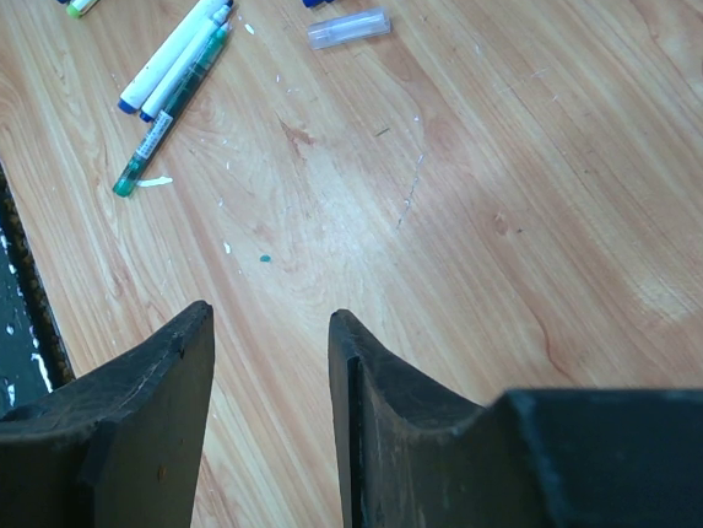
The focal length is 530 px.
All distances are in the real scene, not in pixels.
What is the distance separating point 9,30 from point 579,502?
0.475 m

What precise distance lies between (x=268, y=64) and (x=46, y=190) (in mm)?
184

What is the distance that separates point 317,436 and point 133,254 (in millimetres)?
155

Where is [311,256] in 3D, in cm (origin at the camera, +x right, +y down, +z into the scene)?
(-2.1, -0.4, 26.8)

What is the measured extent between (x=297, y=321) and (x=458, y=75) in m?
0.141

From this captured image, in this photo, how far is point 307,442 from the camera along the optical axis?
0.261 m

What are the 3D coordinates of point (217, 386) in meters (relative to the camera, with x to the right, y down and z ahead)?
(-0.073, 0.066, 0.281)

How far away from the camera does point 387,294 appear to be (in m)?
0.253

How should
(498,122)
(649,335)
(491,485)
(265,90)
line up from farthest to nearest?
(265,90)
(498,122)
(649,335)
(491,485)

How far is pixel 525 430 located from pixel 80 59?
0.392 m

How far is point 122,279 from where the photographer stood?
310 mm

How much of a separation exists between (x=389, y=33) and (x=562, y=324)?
6.25 inches

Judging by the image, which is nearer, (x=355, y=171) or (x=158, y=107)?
(x=355, y=171)

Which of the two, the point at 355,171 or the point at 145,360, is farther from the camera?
the point at 355,171

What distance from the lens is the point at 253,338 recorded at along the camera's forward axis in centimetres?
27.6

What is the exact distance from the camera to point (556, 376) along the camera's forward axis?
22.6cm

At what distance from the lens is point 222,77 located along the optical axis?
11.63 inches

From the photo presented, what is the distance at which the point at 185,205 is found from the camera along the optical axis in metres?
0.298

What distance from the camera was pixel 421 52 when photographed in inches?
10.09

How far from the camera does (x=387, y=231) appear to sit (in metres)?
0.256

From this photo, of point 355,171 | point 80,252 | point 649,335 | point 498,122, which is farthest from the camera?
point 80,252

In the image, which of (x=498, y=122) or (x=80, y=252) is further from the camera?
(x=80, y=252)

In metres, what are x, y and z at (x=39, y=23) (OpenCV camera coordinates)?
(-0.228, -0.177, 0.357)
